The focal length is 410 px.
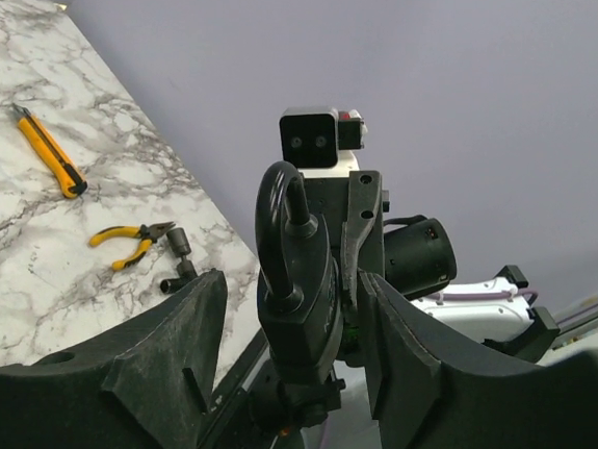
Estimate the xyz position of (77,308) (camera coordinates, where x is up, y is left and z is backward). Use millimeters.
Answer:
(-95, 251, -463)

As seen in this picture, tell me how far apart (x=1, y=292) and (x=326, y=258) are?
405mm

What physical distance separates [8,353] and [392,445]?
42.2cm

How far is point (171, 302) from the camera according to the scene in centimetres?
11.1

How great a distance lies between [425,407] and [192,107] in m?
0.81

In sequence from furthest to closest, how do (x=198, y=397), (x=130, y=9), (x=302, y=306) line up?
(x=130, y=9)
(x=302, y=306)
(x=198, y=397)

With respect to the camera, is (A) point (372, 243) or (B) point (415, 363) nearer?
(B) point (415, 363)

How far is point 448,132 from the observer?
0.68 m

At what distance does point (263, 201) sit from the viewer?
0.401 ft

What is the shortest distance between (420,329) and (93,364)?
65 millimetres

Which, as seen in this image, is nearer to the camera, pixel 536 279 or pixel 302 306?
pixel 302 306

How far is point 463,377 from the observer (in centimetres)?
5.1

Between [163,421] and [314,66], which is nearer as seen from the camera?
[163,421]

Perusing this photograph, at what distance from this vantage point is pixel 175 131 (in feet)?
2.71

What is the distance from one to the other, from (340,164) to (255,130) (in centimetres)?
50.5

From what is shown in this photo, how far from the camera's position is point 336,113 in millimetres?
299

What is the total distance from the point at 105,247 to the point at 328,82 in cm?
45.1

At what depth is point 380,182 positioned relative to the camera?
266 millimetres

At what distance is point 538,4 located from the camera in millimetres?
601

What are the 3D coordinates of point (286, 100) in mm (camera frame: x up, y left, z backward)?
(225, 22, -747)

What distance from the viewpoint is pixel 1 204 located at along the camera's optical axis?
0.47m

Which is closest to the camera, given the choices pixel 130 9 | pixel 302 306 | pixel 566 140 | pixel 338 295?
pixel 302 306

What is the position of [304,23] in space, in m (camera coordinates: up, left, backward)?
(0.346, -0.009, -0.705)
